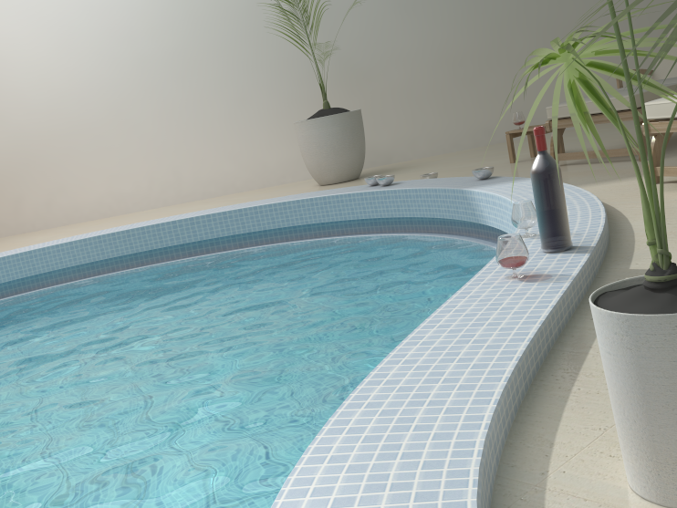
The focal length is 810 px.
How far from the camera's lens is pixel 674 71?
631cm

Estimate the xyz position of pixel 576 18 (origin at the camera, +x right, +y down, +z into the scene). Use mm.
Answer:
(2437, -2421, 8403)

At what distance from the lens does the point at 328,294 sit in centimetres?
437

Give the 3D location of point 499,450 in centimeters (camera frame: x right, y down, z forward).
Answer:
(31, 38, 159)

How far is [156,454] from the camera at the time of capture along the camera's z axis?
259 cm

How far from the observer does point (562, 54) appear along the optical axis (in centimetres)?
154

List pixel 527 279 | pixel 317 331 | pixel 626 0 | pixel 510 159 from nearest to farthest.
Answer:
pixel 626 0 < pixel 527 279 < pixel 317 331 < pixel 510 159

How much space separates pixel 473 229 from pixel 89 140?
16.9 feet

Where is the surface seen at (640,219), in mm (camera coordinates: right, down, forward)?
(1283, -149, 3525)

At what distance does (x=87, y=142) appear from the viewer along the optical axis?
8.73 metres

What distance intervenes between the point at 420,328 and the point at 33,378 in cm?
229

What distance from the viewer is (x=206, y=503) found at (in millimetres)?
2187

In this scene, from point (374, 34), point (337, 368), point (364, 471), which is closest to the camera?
point (364, 471)

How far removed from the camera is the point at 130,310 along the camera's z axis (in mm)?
4918

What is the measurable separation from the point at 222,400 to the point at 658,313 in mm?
2003

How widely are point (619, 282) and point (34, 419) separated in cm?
248

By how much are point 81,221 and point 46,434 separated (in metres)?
6.29

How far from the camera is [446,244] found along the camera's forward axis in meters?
5.10

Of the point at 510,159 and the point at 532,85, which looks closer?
the point at 510,159

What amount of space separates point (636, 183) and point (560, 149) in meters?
2.06

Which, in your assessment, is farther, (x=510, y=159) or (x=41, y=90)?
(x=41, y=90)

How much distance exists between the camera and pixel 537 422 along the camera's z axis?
1.71m

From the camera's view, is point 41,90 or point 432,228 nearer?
point 432,228
